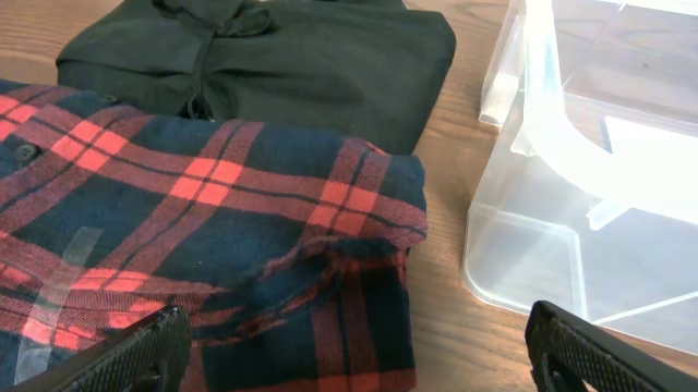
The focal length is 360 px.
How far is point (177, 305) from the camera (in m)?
0.157
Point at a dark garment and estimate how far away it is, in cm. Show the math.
Location: (333, 64)
Edges: (92, 26), (441, 85)
Size in pixels = sqrt((441 - 92)^2 + (85 - 26)^2) = 354 px
Actual size ≈ 27.8 cm
Distance = focal length * actual size / size in pixels = 360 * 27.8 / 354 = 28.3 cm
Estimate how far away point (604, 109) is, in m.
0.345
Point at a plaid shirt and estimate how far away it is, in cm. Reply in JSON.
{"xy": [248, 222], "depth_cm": 18.2}
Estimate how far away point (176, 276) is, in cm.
16.3
